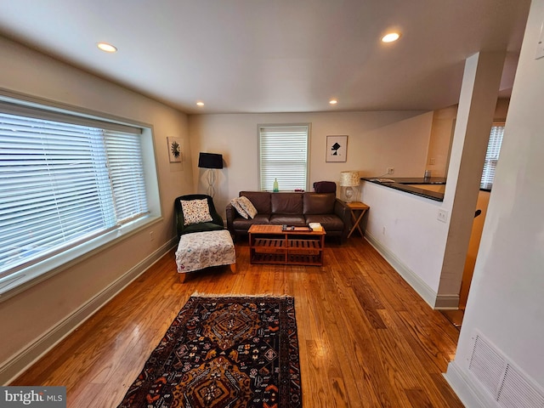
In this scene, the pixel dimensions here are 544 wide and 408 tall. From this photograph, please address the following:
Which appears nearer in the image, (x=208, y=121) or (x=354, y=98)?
(x=354, y=98)

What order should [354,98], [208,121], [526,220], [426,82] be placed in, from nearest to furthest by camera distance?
1. [526,220]
2. [426,82]
3. [354,98]
4. [208,121]

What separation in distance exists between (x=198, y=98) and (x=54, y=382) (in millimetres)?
3114

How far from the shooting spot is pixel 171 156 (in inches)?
134

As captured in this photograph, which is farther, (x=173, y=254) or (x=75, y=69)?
(x=173, y=254)

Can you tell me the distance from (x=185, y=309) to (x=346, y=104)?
357cm

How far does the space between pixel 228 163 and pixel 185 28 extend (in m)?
2.95

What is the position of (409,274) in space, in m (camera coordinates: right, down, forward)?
(1.63, 0.84, 2.43)

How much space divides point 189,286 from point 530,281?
2692mm

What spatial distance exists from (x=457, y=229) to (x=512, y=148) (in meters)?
1.08

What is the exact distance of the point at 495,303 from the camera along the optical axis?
109 centimetres

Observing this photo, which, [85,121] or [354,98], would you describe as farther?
[354,98]

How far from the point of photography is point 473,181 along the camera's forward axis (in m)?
1.78

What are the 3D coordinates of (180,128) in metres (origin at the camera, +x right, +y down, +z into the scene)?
(-1.68, -1.38, 3.75)

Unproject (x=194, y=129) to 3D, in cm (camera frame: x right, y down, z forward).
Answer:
(-157, -150, 411)

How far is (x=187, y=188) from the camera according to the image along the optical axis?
402 centimetres

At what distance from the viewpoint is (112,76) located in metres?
2.09

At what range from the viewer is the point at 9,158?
4.88 ft

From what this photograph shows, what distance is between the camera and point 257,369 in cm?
144

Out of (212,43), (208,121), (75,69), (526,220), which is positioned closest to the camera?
(526,220)

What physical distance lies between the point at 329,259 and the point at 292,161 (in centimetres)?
212

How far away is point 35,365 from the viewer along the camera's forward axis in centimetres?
147

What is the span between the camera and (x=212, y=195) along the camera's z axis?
438cm
